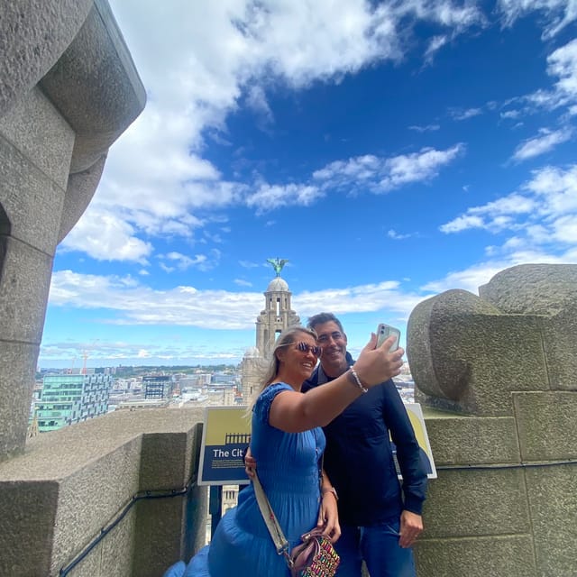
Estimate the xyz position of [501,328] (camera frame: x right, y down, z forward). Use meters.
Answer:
(1.50, 0.28, 2.32)

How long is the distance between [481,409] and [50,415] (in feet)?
53.5

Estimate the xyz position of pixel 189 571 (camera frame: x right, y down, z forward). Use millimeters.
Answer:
(-437, 1250, 1459)

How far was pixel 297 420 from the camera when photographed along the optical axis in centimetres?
117

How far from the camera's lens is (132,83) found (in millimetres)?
2176

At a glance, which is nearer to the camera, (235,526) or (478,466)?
(235,526)

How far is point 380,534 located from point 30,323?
2.11 metres

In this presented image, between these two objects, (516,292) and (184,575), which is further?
(516,292)

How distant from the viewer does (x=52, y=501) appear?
4.17ft

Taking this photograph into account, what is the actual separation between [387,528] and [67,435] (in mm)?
1930

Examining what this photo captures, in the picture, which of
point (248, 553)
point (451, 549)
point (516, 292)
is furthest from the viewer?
point (516, 292)

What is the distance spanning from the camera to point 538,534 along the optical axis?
2.16 meters

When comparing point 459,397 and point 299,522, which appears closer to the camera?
point 299,522

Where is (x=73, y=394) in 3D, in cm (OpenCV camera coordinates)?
(-1272, 627, 1952)

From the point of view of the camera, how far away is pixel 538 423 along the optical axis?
2.25 meters

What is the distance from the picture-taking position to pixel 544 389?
2.29 meters

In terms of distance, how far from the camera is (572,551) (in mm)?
2158

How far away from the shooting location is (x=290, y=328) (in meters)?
1.59

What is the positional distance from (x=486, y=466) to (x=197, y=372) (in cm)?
6461

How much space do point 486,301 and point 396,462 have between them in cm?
135

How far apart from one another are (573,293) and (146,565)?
11.1ft

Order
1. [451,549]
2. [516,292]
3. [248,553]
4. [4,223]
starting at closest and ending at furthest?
[248,553], [4,223], [451,549], [516,292]

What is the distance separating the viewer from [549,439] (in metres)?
2.24
